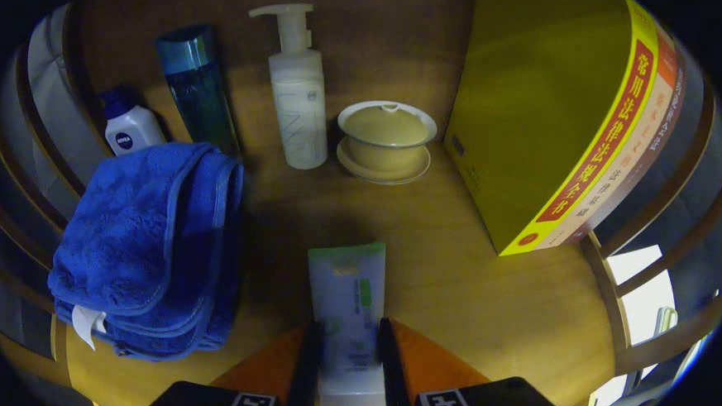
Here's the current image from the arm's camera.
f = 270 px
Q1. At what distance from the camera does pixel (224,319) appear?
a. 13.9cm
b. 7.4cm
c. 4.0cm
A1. a

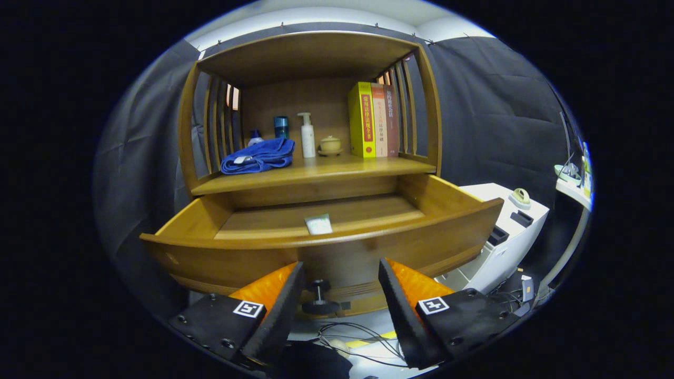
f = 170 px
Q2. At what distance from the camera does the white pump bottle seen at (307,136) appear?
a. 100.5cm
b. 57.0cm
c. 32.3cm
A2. b

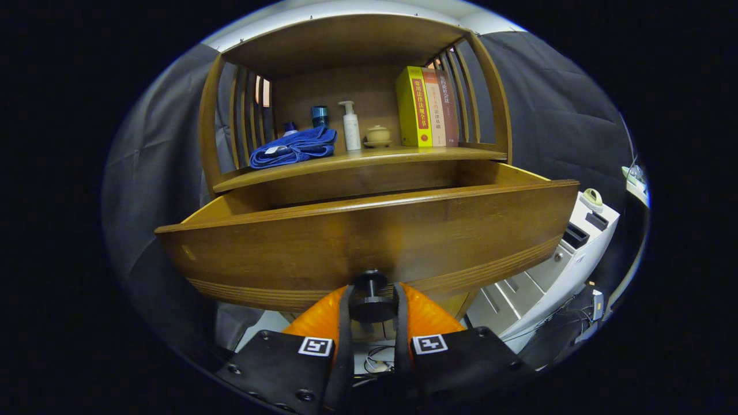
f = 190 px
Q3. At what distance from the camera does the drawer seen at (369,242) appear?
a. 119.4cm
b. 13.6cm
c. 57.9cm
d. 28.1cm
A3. b

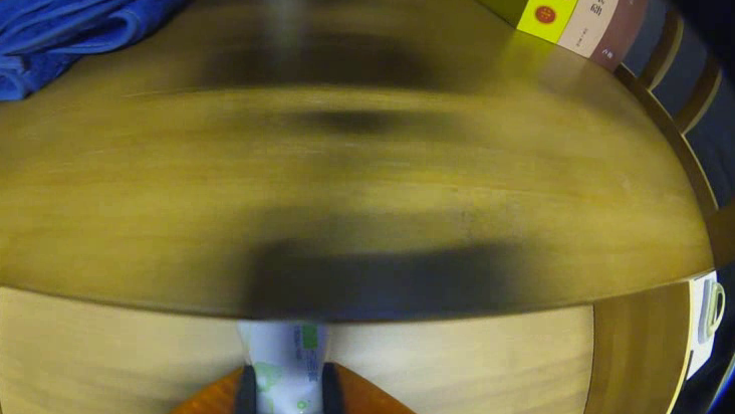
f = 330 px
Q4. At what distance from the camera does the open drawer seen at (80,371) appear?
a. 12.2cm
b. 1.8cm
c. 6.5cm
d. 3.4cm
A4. a

